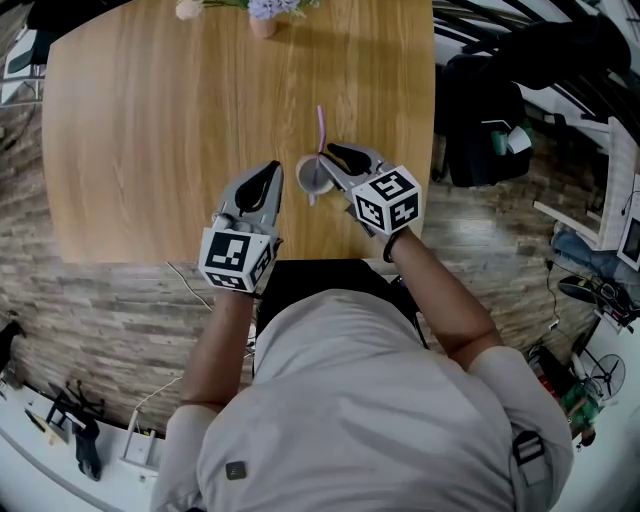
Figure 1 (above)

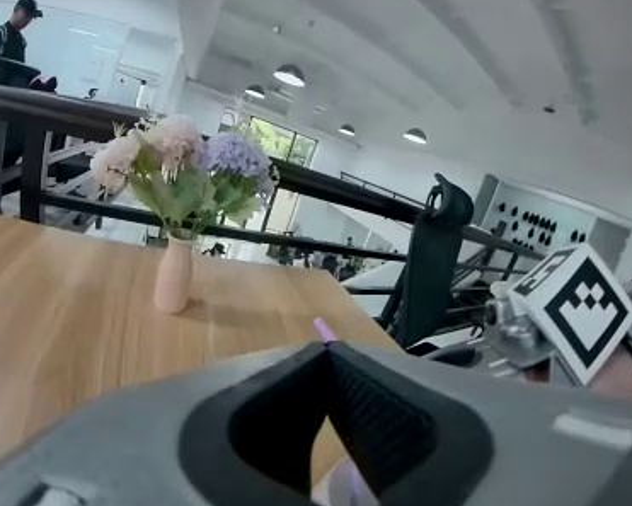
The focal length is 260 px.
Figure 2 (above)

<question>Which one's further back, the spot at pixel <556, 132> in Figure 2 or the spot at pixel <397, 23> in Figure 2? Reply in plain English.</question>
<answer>It's the spot at pixel <556, 132> in Figure 2.</answer>
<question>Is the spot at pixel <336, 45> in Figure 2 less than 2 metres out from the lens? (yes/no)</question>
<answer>No</answer>
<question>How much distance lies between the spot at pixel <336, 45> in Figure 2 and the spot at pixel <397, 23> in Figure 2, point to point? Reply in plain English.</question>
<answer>About 1.4 metres, straight-line.</answer>
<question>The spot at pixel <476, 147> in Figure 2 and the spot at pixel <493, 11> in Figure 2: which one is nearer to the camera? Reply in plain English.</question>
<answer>The spot at pixel <493, 11> in Figure 2, I think.</answer>
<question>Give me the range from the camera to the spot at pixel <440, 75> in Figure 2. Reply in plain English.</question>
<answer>The depth is 4.2 metres.</answer>
